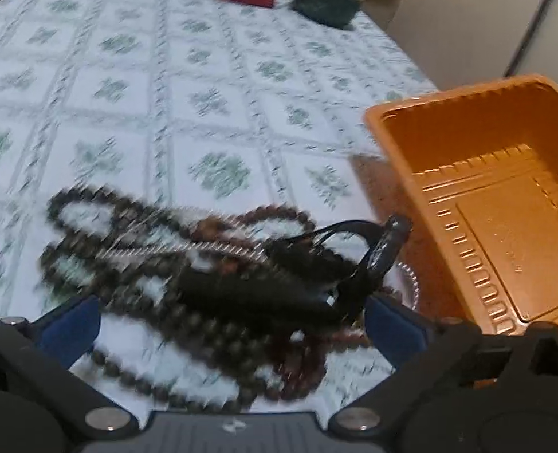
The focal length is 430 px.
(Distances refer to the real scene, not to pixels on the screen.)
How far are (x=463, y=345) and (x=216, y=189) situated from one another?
227 mm

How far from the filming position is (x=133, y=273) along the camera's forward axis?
0.697ft

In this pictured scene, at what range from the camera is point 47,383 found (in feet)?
0.22

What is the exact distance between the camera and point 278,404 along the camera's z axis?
0.20 meters

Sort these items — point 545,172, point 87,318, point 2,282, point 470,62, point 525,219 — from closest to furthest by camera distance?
1. point 87,318
2. point 2,282
3. point 525,219
4. point 545,172
5. point 470,62

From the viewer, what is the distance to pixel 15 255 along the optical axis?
19.7cm

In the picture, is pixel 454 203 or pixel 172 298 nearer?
pixel 172 298

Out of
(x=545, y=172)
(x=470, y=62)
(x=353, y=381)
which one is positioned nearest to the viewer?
(x=353, y=381)

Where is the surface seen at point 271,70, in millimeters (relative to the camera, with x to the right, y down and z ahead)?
(-7, -179, 469)

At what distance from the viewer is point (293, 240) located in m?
0.24

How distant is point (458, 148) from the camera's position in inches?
14.76

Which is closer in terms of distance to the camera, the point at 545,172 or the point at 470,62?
the point at 545,172

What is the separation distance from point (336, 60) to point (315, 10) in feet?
0.57

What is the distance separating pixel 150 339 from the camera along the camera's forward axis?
0.20 metres

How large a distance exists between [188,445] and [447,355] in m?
0.06

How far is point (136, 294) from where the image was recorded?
0.664 feet

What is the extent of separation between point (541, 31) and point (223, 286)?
1.53m

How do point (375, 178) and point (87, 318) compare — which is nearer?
point (87, 318)

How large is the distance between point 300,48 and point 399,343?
51.1 centimetres

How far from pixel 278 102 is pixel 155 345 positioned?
0.29 meters

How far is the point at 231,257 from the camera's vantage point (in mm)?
241

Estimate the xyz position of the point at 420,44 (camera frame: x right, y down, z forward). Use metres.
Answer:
(0.682, -0.831, 1.796)

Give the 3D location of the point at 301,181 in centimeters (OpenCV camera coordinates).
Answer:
(1.7, -3.4, 32.7)
